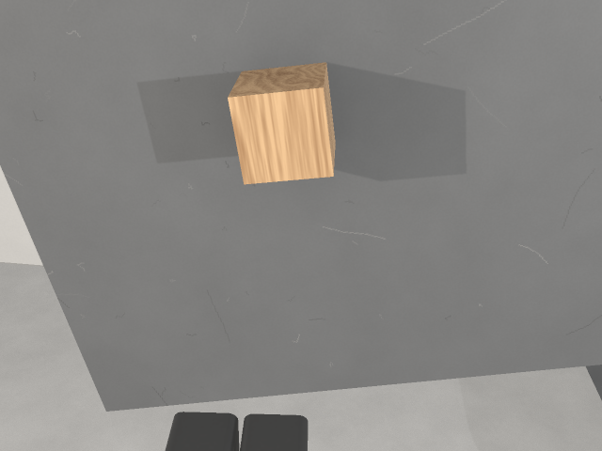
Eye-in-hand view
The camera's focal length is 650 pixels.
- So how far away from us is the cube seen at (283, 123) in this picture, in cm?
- 20.9 cm
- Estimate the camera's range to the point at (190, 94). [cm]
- 23.8 cm
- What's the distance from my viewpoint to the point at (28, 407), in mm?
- 579 mm
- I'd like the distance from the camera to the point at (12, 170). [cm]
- 25.8 cm
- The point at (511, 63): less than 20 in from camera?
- yep
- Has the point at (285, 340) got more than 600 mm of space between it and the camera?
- nope
